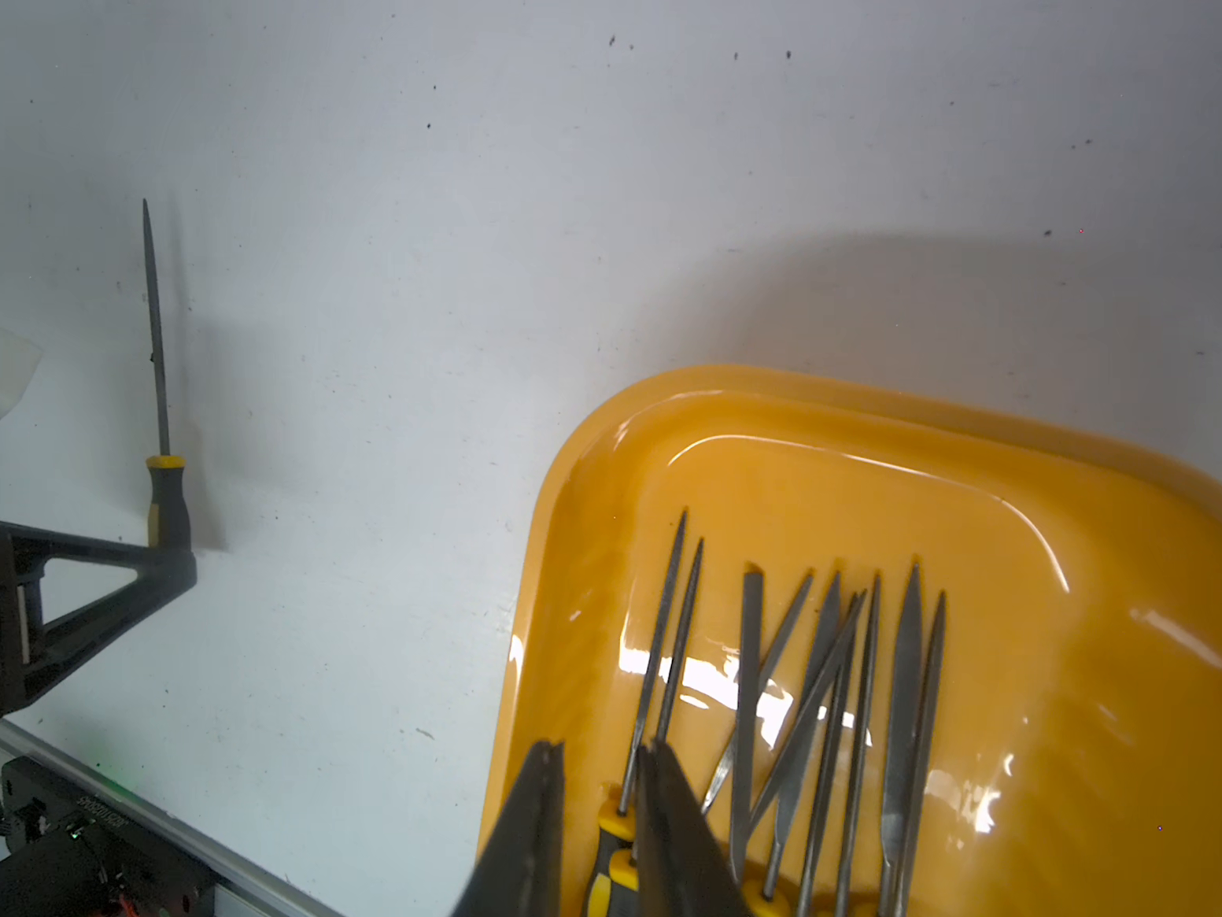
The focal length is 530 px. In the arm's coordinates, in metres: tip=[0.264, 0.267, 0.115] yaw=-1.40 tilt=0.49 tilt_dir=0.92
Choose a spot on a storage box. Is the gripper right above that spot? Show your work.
Storage box: pixel (1178, 620)
Spot straight below the gripper: (686, 586)
Error right in the image: about 0.127 m
Error up in the image: about 0.012 m, ignoring height (the point only appears below the landing spot because of the viewpoint)
Image right, in the arm's axes = (cos(yaw), sin(yaw)) = (cos(-1.40), sin(-1.40)) = (0.170, -0.985)
Image up, in the arm's axes = (-sin(yaw), cos(yaw)) = (0.985, 0.170)
Move = error right * image right + error up * image up = 0.127 * (0.170, -0.985) + 0.012 * (0.985, 0.170) = (0.033, -0.123) m
New position = tip + move = (0.264, 0.267) + (0.033, -0.123) = (0.297, 0.144) m
Length of the move = sqrt(0.033^2 + (-0.123)^2) = 0.127 m
Lined up (within 0.02 m)? 0.127 >= 0.02, so no
